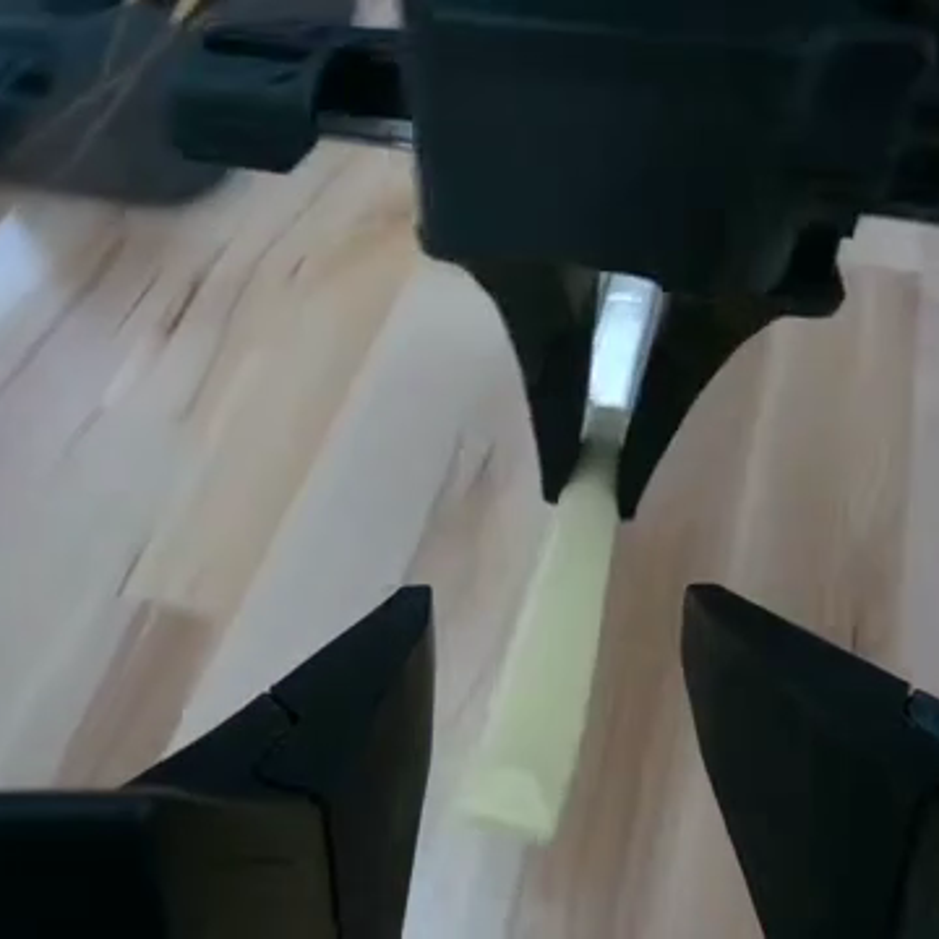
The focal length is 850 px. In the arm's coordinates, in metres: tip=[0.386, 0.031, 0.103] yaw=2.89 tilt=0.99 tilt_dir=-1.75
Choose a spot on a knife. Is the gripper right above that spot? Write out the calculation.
Knife: pixel (554, 640)
Where the gripper would land: (581, 834)
Gap right in the image ≈ -0.002 m
Gap up in the image ≈ 0.022 m
Image right, in the arm's axes = (cos(yaw), sin(yaw)) = (cos(2.89), sin(2.89)) = (-0.969, 0.249)
Image up, in the arm's axes = (-sin(yaw), cos(yaw)) = (-0.249, -0.969)
Move = gap right * image right + gap up * image up = -0.002 * (-0.969, 0.249) + 0.022 * (-0.249, -0.969) = (-0.004, -0.022) m
Target = tip + move = (0.386, 0.031) + (-0.004, -0.022) = (0.382, 0.009) m
Distance to move = sqrt((-0.004)^2 + (-0.022)^2) = 0.022 m
Lined up (within 0.02 m)? 0.022 >= 0.02, so no
